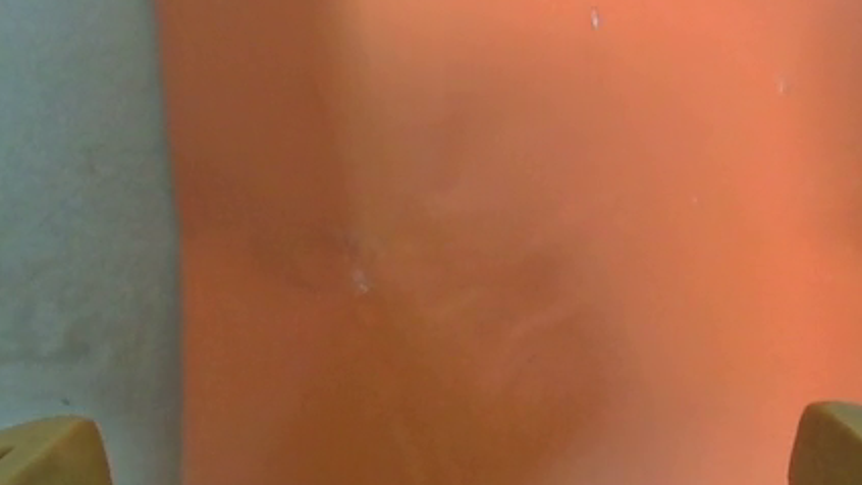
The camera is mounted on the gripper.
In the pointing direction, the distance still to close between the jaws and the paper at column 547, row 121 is 3.4 cm.
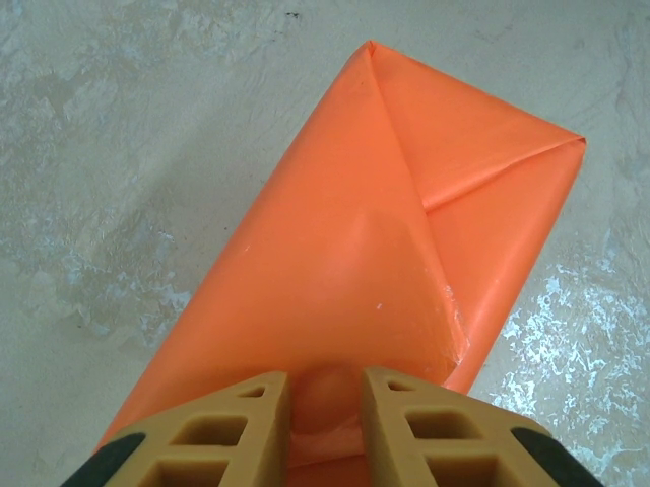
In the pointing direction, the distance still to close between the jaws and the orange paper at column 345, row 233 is 1.6 cm.
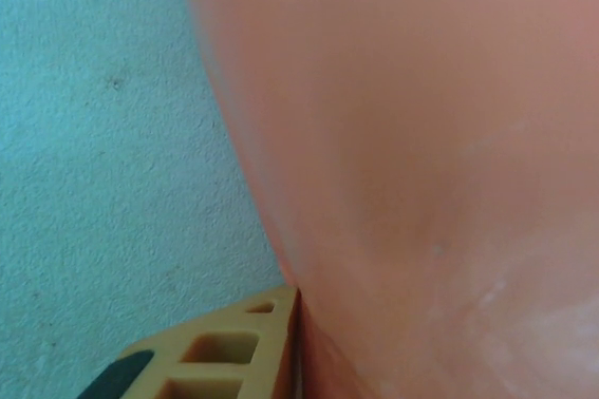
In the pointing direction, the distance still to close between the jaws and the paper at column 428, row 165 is 2.1 cm.
